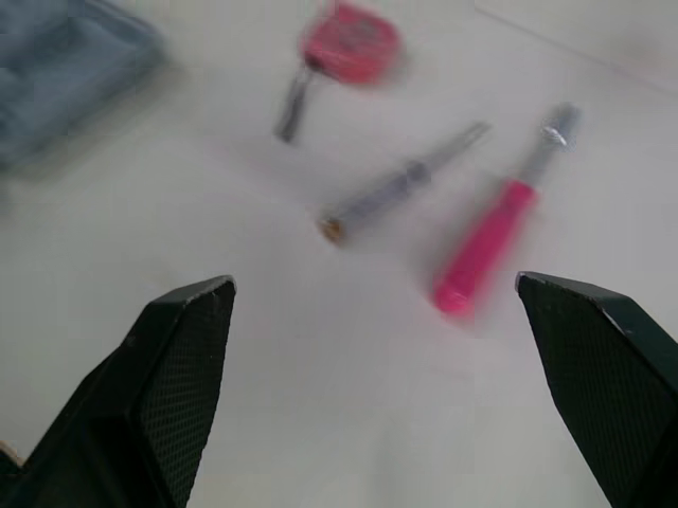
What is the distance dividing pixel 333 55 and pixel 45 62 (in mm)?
172

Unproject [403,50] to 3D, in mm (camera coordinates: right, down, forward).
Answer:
(41, -143, 284)

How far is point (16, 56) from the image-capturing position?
0.240 m

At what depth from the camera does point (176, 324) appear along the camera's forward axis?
0.223 ft

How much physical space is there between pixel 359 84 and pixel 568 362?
229 millimetres

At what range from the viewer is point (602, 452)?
71 millimetres

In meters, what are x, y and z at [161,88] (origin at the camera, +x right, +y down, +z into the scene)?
(-0.109, -0.101, 0.244)

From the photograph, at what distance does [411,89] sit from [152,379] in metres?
0.253

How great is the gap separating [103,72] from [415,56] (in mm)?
197

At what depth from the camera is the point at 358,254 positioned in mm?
207

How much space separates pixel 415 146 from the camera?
24.3 centimetres

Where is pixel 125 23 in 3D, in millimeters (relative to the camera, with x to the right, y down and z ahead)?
(-134, -143, 249)

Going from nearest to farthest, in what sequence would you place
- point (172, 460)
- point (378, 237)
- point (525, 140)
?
point (172, 460)
point (378, 237)
point (525, 140)

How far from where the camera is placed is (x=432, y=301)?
19.6cm

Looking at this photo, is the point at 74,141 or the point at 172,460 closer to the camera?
the point at 172,460

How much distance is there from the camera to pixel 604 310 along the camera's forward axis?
0.229 ft

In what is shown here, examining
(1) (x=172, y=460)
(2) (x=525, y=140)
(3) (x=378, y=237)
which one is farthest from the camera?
(2) (x=525, y=140)

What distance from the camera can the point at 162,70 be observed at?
0.822ft

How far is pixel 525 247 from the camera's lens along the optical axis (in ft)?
0.703

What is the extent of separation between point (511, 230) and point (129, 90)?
0.230 meters

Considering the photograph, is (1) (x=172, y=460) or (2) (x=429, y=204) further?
(2) (x=429, y=204)

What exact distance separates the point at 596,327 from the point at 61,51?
31.1 cm
